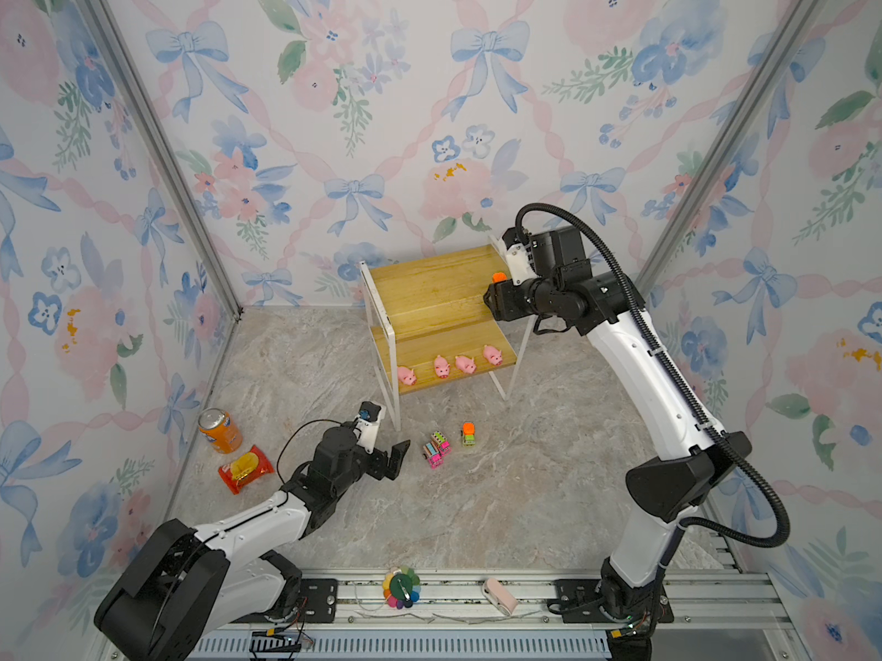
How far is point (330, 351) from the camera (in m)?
1.125
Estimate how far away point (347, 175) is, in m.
0.950
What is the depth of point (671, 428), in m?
0.469
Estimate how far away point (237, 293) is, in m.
1.217
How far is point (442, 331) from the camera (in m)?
0.740
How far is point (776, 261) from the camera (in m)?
0.783
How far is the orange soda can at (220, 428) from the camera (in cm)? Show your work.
Edge pixels: (202, 410), (239, 447)
Actual size ≈ 11.6 cm
Size in pixels = √((239 - 202)² + (447 - 410)²) = 52 px
Focal length ≈ 410 px
Distance = focal length × actual size / size in pixels = 410 × 11.6 / 52 = 91.5 cm
